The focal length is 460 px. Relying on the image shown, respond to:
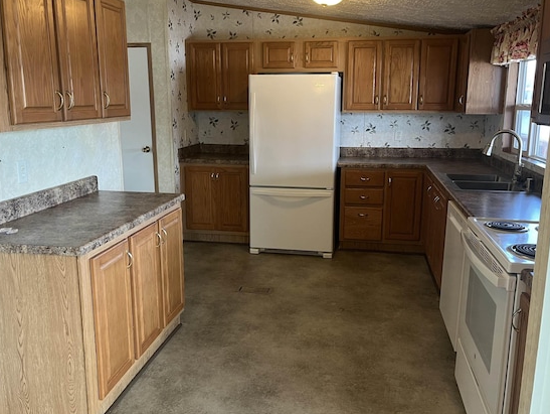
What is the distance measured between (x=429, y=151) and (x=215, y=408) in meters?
3.68

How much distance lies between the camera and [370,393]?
246 cm

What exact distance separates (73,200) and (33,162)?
0.36 metres

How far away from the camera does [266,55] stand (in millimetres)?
4751

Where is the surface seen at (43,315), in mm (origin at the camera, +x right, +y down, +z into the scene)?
(-1006, 472, 2041)

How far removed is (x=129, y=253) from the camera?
2.34 meters

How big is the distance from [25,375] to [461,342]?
214 cm

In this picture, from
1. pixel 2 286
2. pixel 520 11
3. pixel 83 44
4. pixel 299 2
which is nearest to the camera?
pixel 2 286

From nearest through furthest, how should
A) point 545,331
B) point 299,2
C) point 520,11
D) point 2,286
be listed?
point 545,331
point 2,286
point 520,11
point 299,2

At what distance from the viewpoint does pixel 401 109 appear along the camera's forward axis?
15.3 feet

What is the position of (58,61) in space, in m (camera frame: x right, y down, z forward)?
(-1.05, -0.70, 2.25)

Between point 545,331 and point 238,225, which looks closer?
point 545,331

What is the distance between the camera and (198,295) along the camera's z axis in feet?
12.2

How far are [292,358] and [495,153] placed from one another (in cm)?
285

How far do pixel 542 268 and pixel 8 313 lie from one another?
6.83 ft

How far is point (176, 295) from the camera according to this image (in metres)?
3.00

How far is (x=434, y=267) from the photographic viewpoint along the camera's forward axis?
3784mm

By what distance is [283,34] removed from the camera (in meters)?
4.99

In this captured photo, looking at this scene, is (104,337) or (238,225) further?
(238,225)

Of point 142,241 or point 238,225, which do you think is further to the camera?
point 238,225

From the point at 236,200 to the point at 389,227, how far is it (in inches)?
62.1

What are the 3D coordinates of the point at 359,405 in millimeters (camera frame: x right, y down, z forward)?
(426, 999, 2364)

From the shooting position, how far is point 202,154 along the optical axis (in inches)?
207
